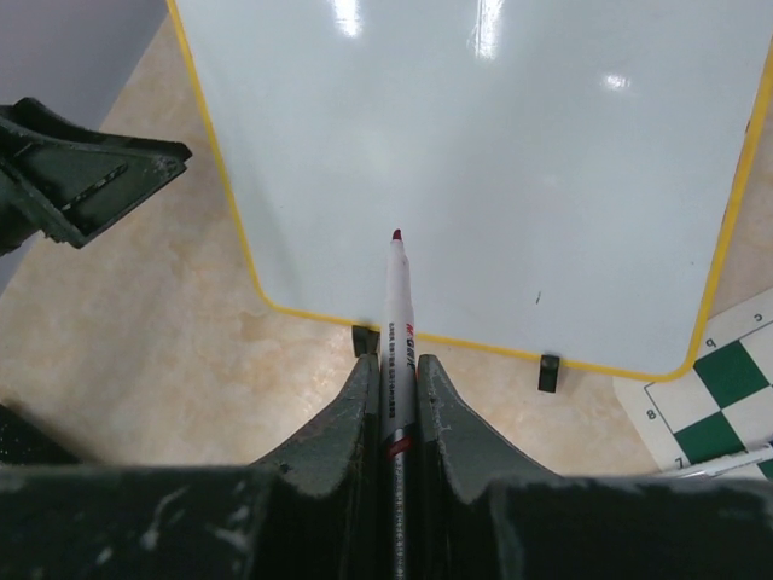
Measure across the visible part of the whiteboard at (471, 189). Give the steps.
Real size ≈ 34.1 cm
Edges: (230, 189), (742, 189)
Size in pixels = 742 - 230 = 512 px
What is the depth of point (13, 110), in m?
0.370
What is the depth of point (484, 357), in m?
0.422
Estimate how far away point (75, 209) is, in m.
0.336
